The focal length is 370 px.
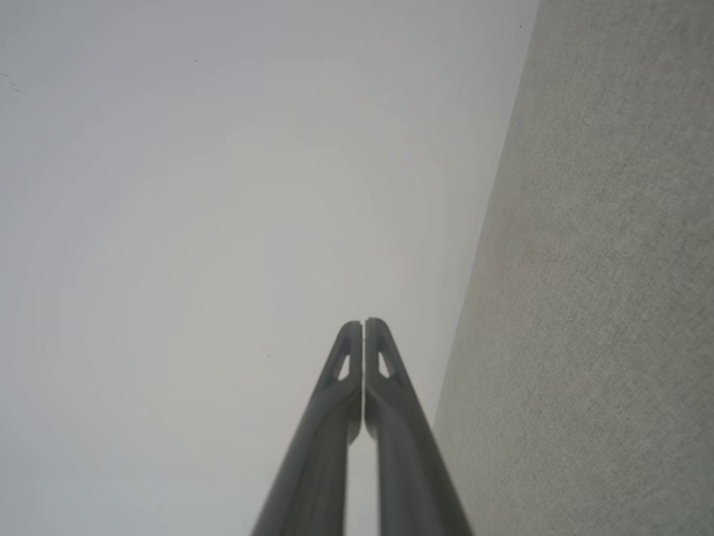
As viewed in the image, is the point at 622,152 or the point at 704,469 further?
the point at 622,152

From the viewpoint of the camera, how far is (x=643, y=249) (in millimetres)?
167

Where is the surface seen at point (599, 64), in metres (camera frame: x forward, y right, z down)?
(0.203, 0.139, -0.117)

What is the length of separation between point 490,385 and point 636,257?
20.3cm

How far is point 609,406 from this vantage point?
7.32 inches

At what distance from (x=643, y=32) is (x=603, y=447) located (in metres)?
0.210

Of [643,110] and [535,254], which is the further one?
[535,254]

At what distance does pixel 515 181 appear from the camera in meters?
0.316

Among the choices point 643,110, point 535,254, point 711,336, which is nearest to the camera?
point 711,336

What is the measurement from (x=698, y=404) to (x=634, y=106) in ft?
0.453

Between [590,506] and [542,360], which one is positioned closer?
[590,506]

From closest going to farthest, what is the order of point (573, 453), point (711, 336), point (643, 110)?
point (711, 336) → point (643, 110) → point (573, 453)

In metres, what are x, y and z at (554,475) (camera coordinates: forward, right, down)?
(0.231, 0.128, 0.134)

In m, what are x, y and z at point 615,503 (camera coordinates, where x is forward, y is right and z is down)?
(0.180, 0.132, 0.120)

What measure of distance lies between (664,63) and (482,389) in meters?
0.296

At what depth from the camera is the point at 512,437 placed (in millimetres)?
291

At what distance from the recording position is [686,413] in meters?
0.144

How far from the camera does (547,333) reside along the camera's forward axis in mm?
246

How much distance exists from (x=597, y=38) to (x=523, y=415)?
255mm

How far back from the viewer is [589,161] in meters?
0.209

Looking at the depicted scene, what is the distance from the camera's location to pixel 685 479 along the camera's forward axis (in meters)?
0.144

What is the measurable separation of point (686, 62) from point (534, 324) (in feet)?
0.572

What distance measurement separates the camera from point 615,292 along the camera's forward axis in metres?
0.184
